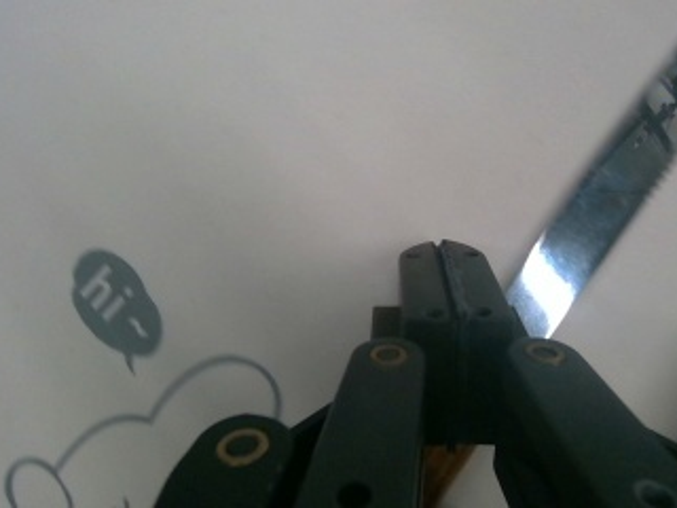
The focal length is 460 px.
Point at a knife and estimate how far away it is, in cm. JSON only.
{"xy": [625, 168], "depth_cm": 11.4}
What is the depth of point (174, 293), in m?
0.119
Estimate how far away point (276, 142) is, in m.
0.121
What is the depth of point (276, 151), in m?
0.121
